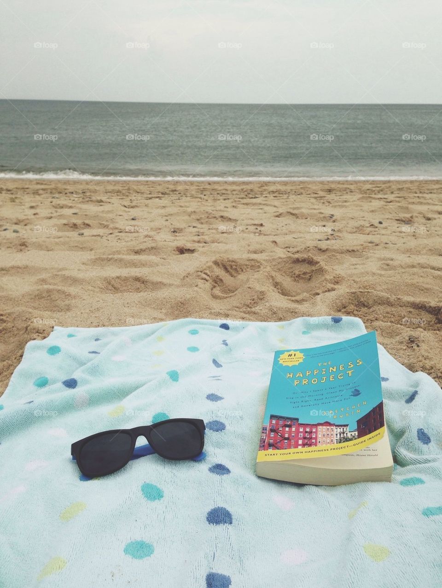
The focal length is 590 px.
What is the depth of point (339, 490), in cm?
59.4
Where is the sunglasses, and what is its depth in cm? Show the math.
Position in the image: (125, 441)
Edge pixels: (73, 457), (203, 431)
Size in the image = sqrt((203 - 73)**2 + (457 - 431)**2) = 133 px
Actual size ~ 14.2 cm
Distance = focal length * actual size / size in the image = 590 * 14.2 / 133 = 63.0 cm
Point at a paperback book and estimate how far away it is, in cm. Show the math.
Position in the image: (326, 415)
Edge pixels: (312, 482), (341, 341)
Size in the image = sqrt((341 - 312)**2 + (482 - 341)**2) = 144 px
Actual size ~ 15.8 cm
Distance = focal length * actual size / size in the image = 590 * 15.8 / 144 = 64.7 cm
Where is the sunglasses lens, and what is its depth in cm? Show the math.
Position in the image: (177, 440)
Edge pixels: (150, 436), (203, 444)
Size in the image = sqrt((203 - 150)**2 + (444 - 436)**2) = 54 px
Actual size ~ 5.7 cm
Distance = focal length * actual size / size in the image = 590 * 5.7 / 54 = 62.3 cm
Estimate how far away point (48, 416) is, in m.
0.704
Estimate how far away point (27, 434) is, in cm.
67.9
